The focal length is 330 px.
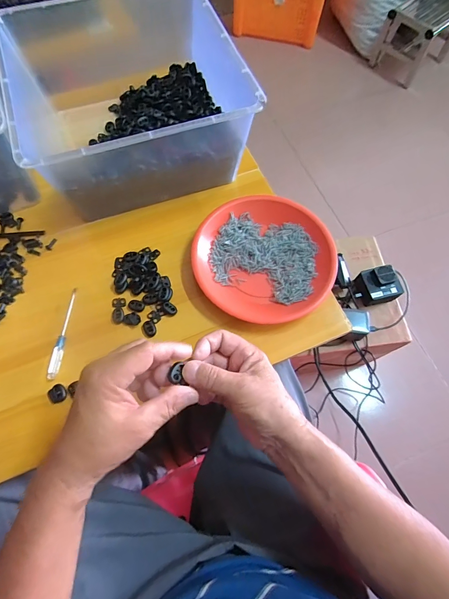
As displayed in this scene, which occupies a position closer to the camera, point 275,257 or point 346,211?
point 275,257

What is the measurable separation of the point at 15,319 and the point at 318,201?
1023 millimetres

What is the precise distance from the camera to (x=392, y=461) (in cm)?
94.7

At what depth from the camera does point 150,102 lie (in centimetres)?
56.8

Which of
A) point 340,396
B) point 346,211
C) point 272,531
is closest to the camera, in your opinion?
point 272,531

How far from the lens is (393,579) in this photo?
299mm

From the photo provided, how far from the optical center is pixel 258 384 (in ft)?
1.004

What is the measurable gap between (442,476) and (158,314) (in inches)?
36.54

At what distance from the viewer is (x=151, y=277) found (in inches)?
18.00

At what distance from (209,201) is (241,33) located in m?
1.503

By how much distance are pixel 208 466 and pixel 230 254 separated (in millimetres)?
306

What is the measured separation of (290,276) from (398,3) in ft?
5.173

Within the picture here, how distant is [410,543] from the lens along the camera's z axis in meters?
0.294

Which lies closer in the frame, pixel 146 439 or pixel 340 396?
pixel 146 439

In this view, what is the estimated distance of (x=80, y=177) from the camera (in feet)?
1.409

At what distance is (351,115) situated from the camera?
162.8 centimetres

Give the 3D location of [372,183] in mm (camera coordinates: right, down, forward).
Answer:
(768, -606, 1735)

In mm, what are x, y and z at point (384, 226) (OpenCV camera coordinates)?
(842, -384, 1756)

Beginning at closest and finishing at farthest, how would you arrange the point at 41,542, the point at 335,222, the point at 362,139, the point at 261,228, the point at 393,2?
the point at 41,542
the point at 261,228
the point at 335,222
the point at 393,2
the point at 362,139

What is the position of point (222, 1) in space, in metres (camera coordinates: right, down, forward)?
(-0.013, -1.589, 1.781)

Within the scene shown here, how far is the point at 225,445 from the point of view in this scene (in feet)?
1.492

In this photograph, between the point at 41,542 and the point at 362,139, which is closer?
the point at 41,542

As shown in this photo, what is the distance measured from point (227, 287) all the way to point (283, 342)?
0.351 feet
